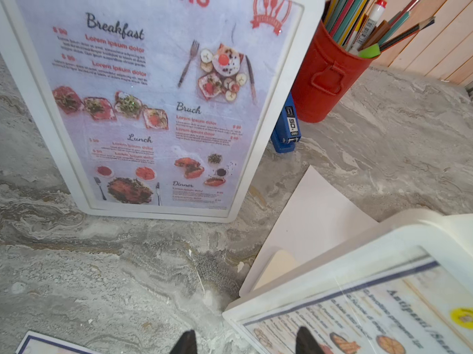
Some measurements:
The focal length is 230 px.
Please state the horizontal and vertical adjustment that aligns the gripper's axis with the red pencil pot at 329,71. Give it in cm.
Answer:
10.8 right / 10.3 up
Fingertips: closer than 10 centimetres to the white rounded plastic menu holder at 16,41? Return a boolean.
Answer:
false
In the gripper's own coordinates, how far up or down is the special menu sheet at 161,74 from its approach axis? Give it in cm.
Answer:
9.4 up
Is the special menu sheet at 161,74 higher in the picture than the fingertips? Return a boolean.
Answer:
true
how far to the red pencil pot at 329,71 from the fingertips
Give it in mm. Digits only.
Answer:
311
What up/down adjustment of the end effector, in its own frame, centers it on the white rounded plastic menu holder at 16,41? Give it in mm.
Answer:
107 up
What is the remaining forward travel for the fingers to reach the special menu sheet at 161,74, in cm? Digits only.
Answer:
9.7
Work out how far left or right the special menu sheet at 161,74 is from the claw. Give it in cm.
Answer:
5.1 left
